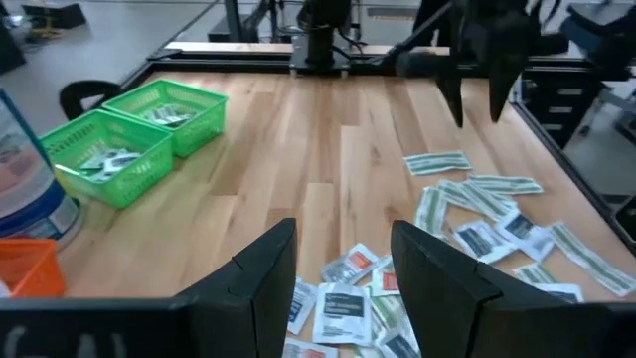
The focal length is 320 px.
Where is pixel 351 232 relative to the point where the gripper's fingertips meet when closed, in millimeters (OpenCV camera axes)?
(26, 38, 263)

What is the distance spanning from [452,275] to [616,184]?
98.91 inches

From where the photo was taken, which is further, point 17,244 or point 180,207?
point 180,207

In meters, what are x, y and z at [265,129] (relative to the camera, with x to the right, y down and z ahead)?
(-0.090, -0.087, 0.536)

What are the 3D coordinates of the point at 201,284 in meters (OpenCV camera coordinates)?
(-0.024, 0.020, 0.064)

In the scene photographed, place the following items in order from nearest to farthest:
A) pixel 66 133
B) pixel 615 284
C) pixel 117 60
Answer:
1. pixel 615 284
2. pixel 66 133
3. pixel 117 60

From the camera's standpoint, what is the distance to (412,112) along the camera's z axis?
0.58 m

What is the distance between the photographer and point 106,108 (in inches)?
18.49

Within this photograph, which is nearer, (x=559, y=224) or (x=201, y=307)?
(x=201, y=307)

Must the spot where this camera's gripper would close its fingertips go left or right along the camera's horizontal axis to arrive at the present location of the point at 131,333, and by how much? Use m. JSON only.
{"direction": "left", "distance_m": 0.030}

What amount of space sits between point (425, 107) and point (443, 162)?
0.17 meters

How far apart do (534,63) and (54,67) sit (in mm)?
3763

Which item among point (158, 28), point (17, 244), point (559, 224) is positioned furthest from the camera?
point (158, 28)

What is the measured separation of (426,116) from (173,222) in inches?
17.25

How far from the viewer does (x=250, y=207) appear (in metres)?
0.40

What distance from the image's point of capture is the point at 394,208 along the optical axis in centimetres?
40.0

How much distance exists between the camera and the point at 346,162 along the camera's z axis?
0.47m

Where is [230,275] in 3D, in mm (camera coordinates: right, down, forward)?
(-19, 19, 67)

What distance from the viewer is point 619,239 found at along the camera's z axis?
363 mm

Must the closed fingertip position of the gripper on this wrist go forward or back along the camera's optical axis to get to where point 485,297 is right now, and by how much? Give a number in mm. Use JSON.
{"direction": "back", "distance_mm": 50}

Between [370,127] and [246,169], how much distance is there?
0.715 ft

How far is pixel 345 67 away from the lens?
680 millimetres

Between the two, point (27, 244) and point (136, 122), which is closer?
point (27, 244)

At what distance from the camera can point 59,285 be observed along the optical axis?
0.31 meters

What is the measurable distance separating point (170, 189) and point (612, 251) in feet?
1.74

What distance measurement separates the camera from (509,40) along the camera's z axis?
0.33 meters

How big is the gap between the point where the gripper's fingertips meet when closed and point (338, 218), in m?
0.28
